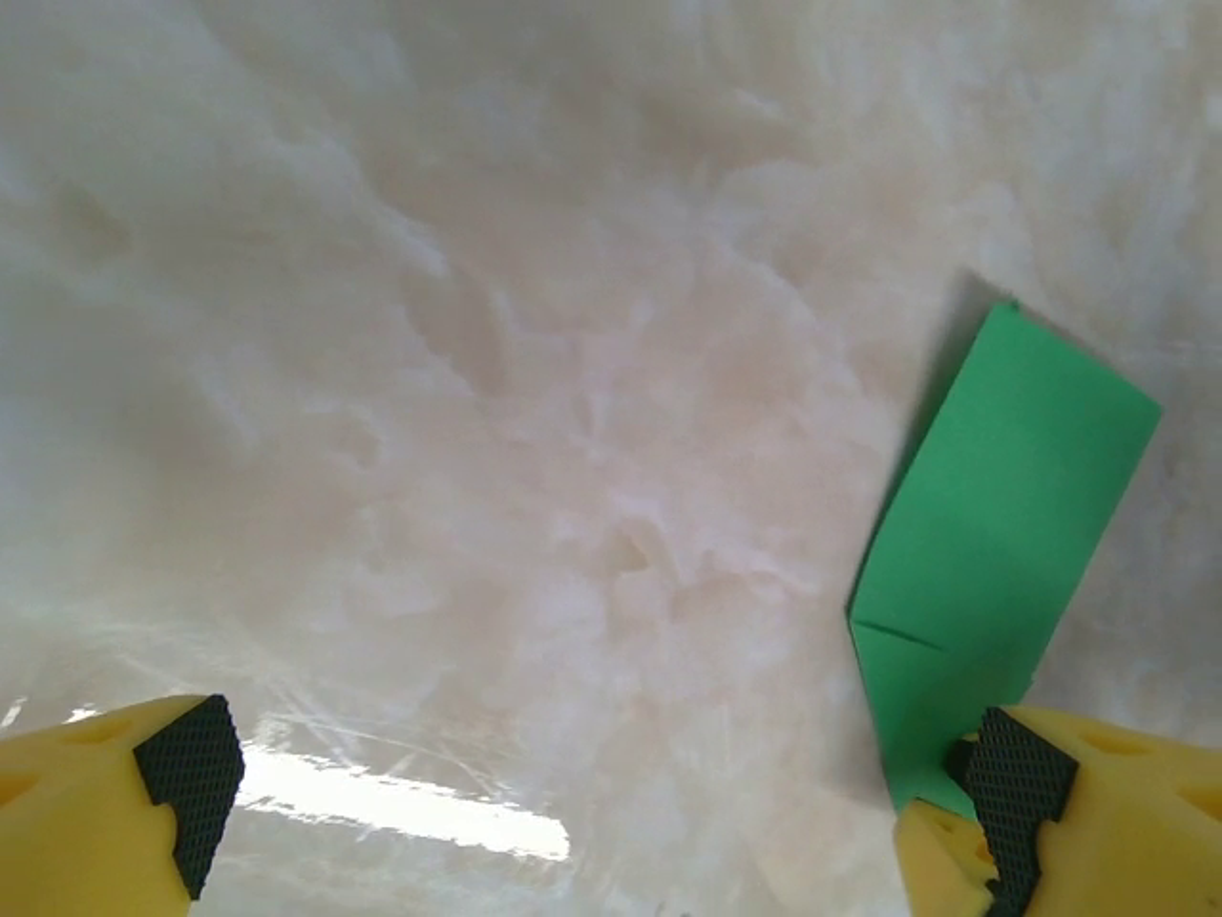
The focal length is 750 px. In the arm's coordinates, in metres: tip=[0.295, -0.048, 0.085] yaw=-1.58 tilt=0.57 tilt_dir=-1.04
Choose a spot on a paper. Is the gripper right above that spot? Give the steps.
Paper: pixel (1003, 535)
Spot straight below the gripper: (435, 574)
Gap right in the picture ≈ 0.181 m
Gap up in the picture ≈ -0.013 m (measured in the arm's xy plane; from this camera angle, the point appears above the landing spot)
Picture right, in the arm's axes = (cos(yaw), sin(yaw)) = (cos(-1.58), sin(-1.58)) = (-0.009, -1.000)
Picture up, in the arm's axes = (-sin(yaw), cos(yaw)) = (1.000, -0.009)
Move = gap right × picture right + gap up × picture up = 0.181 × (-0.009, -1.000) + (-0.013) × (1.000, -0.009) = (-0.015, -0.181) m
New position = tip + move = (0.295, -0.048) + (-0.015, -0.181) = (0.280, -0.229) m
Distance to move = √((-0.015)² + (-0.181)²) = 0.182 m
Lined up (within 0.02 m)? 0.182 ≥ 0.02, so no
